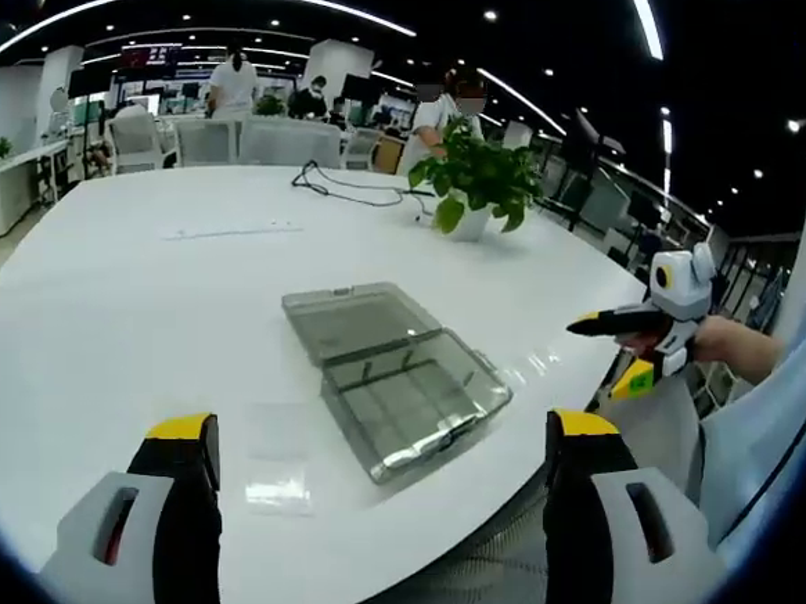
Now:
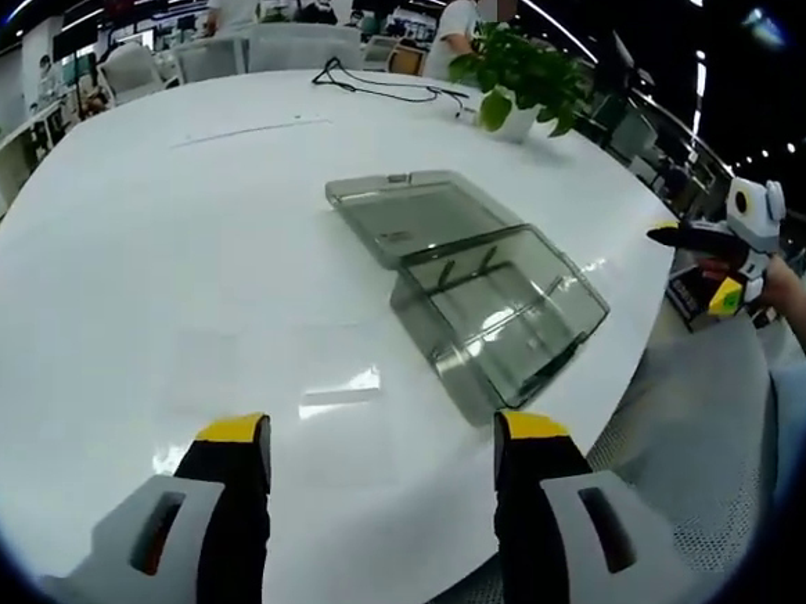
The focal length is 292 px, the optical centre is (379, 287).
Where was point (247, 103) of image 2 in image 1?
[232, 201]
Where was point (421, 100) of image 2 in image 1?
[386, 204]
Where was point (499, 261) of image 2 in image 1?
[422, 358]
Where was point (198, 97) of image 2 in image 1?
[190, 186]
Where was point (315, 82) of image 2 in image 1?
[293, 184]
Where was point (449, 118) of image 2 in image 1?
[409, 222]
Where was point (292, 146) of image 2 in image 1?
[264, 253]
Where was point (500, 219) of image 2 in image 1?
[424, 324]
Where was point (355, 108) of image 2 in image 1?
[325, 215]
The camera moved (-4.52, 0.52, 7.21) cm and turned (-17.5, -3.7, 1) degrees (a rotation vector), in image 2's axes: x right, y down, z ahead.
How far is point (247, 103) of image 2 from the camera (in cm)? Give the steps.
Match in image 1: (232, 201)
Lens distortion: too large to triangulate
Depth ≈ 47.8 cm
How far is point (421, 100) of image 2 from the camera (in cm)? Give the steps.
Match in image 1: (386, 204)
Lens distortion: too large to triangulate
Depth ≈ 66.5 cm
